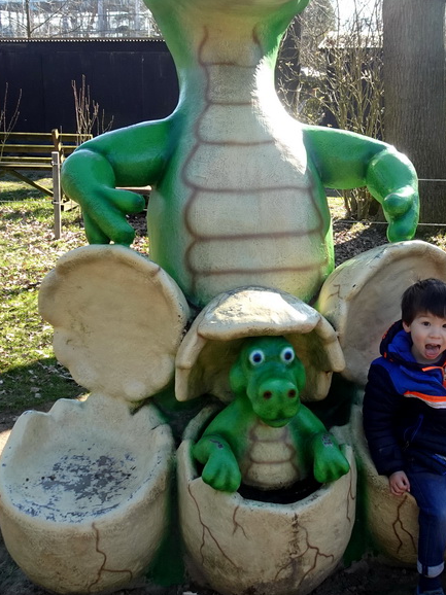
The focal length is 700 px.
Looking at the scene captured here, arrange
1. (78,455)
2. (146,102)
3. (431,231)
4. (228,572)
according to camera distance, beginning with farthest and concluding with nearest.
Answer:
(146,102), (431,231), (78,455), (228,572)

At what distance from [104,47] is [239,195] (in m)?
11.7

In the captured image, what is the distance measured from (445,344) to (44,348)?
11.9 ft

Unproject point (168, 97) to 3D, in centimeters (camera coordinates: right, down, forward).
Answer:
(-102, -373, 1278)

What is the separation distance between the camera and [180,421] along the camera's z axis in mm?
2440

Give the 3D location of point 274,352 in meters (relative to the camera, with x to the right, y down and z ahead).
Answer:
(0.15, 0.16, 2.08)

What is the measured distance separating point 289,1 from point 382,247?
3.00ft

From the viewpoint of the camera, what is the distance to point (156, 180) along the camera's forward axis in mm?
2525

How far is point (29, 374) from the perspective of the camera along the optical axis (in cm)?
469

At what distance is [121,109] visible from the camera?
1309cm

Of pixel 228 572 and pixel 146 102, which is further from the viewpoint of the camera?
pixel 146 102

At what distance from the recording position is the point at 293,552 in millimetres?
2036

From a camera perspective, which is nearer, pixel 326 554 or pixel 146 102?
pixel 326 554

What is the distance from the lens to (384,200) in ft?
8.08

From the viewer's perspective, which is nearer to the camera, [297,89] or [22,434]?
[22,434]

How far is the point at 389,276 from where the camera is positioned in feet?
7.84

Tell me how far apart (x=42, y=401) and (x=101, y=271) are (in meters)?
2.23

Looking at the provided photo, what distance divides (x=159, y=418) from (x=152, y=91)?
446 inches

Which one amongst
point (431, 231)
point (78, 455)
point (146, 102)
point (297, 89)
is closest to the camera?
point (78, 455)

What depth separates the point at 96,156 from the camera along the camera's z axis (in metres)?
2.36

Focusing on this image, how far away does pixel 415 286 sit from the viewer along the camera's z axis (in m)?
2.16

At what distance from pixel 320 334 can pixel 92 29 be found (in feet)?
79.6

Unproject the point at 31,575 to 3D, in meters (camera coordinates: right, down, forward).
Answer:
(-0.59, 0.86, 2.25)
